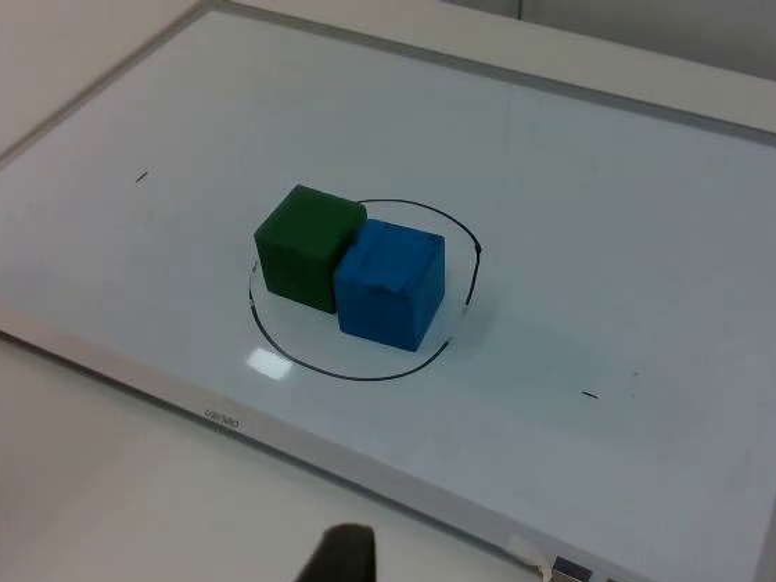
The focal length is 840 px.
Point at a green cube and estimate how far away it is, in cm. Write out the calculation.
Position in the image: (304, 239)
Opposite edges: (287, 297), (321, 191)
Size in the image = √((321 - 287)² + (297 - 191)²) = 111 px
True size ≈ 6.6 cm
Distance = focal length · true size / size in the image = 840 · 6.6 / 111 = 49.9 cm
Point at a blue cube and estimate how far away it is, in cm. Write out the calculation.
Position in the image: (390, 273)
Opposite edges: (374, 339), (404, 227)
Size in the image = √((404 - 374)² + (339 - 227)²) = 116 px
True size ≈ 6.7 cm
Distance = focal length · true size / size in the image = 840 · 6.7 / 116 = 48.5 cm
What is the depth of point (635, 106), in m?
0.63
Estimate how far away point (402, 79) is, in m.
0.67
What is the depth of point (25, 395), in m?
0.48
